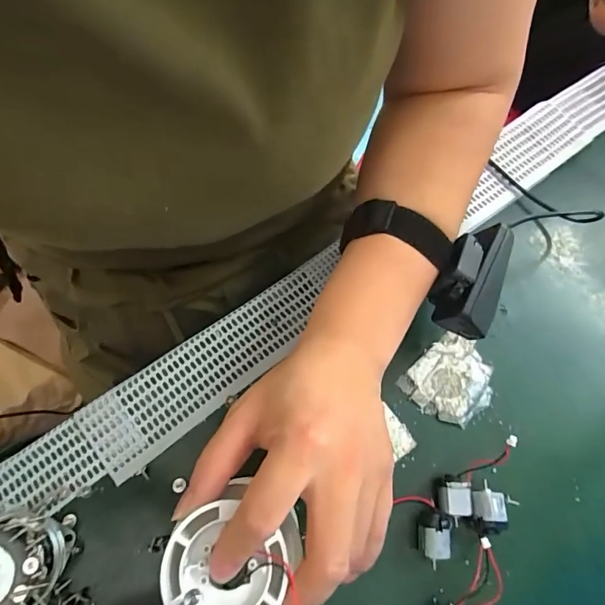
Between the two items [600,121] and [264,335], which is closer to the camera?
[264,335]

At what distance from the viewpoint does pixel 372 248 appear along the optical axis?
0.801 ft

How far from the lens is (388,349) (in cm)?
23.7

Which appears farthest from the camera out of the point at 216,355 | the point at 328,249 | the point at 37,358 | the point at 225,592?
the point at 37,358

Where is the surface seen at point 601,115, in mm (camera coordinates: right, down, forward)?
(279, -175, 386)

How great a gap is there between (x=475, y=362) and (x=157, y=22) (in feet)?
0.897

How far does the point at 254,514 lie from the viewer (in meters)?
0.164

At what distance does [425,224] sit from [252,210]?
0.346 feet

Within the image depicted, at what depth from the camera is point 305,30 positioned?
15.8 centimetres

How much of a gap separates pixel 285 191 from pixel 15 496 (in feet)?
0.811

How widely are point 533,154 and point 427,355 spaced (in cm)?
21.2

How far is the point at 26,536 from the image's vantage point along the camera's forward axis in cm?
22.8

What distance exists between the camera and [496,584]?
0.237 meters

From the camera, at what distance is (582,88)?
0.393 m

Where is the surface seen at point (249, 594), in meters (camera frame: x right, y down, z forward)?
(-0.023, 0.129, 0.183)

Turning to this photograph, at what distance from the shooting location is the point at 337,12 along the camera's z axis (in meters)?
0.159

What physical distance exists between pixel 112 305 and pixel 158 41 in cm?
23.8

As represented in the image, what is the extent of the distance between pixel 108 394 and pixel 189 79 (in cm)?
20.7

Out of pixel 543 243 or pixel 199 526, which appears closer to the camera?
pixel 199 526

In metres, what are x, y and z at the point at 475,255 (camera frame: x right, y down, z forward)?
(0.105, -0.028, 0.252)

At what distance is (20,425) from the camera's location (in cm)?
82.7

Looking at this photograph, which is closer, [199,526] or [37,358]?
[199,526]

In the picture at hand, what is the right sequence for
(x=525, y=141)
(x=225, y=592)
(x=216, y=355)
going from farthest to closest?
(x=525, y=141)
(x=216, y=355)
(x=225, y=592)
